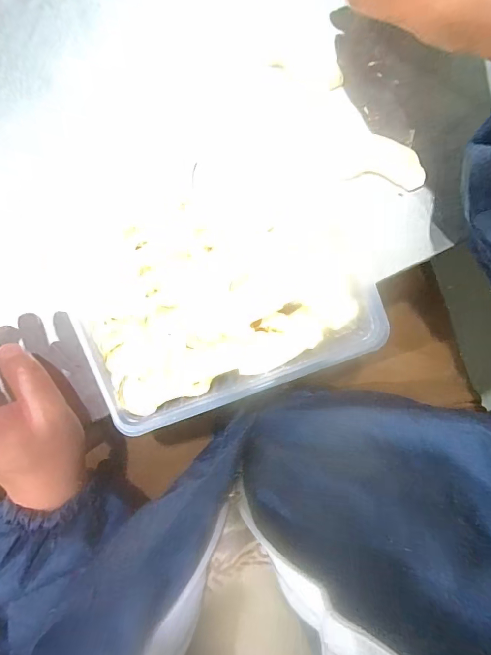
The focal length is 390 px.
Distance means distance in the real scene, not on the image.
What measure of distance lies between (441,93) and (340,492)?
27.3 cm

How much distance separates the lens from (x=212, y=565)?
0.183m

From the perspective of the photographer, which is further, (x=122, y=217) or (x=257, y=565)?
(x=122, y=217)

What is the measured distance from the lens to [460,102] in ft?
0.893

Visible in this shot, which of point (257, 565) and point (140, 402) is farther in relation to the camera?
point (140, 402)

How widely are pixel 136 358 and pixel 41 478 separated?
0.102 m

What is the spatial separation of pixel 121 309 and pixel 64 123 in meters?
0.145

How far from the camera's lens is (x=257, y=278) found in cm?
27.7

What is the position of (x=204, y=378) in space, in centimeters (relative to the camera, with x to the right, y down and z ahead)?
(-3.0, 3.7, 28.2)

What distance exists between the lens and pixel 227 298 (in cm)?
27.2

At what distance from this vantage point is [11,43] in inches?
11.42

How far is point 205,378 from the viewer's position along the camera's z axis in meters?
0.282

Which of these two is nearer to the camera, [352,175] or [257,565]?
[257,565]

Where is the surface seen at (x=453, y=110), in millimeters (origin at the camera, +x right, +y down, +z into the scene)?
(144, -151, 274)

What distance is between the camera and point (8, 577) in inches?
9.95

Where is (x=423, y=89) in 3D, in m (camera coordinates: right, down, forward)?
(0.124, -0.167, 0.277)

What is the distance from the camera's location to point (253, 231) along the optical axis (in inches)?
10.85

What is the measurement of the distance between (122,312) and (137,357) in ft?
0.109

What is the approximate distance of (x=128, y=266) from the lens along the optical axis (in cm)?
26.4

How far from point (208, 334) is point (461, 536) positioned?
7.09 inches

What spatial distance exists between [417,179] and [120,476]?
0.365 m
